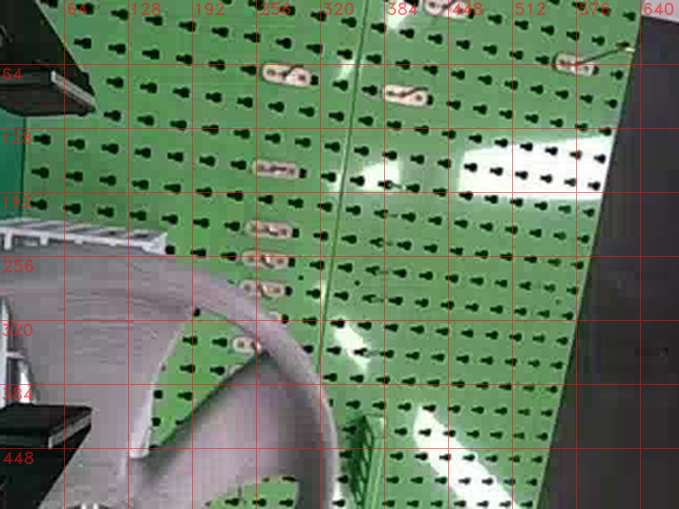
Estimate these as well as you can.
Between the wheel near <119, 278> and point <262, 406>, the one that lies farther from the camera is point <262, 406>.
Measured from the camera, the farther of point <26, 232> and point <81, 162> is point <81, 162>.
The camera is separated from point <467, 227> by 82.2 cm.
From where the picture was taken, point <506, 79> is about 79.5 cm away.
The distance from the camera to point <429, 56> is 76.1 cm.
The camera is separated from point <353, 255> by 78.3 cm.
